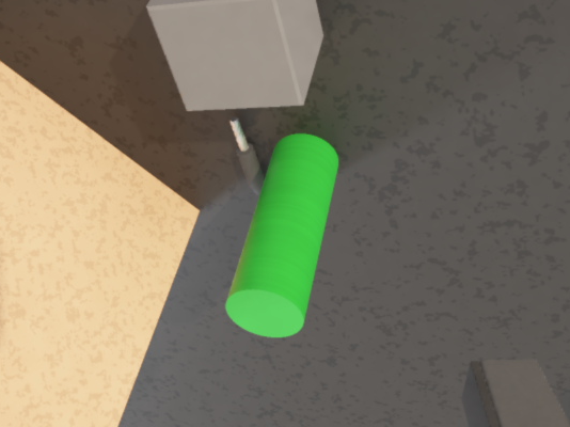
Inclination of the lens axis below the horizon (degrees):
41
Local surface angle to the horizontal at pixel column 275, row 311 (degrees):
0
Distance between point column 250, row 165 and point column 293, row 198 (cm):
4.5
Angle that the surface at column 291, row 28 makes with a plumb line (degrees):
0
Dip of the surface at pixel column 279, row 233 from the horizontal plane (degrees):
90
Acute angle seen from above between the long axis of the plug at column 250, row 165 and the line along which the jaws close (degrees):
75
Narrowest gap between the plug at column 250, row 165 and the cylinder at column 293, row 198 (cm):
0.7
